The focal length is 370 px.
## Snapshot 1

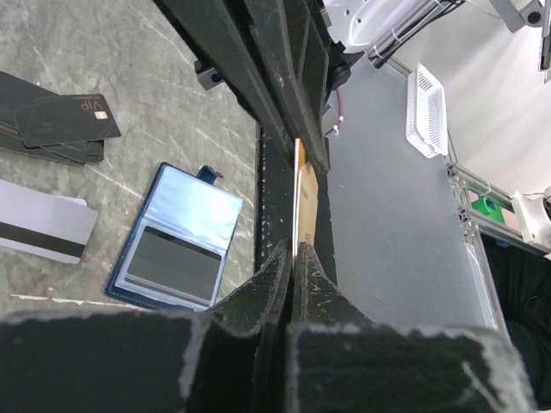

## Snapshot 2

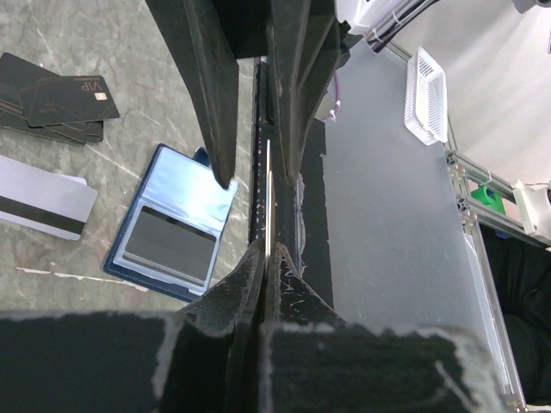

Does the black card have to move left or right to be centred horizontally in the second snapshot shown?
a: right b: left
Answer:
a
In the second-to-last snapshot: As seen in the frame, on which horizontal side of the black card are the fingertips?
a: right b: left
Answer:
a
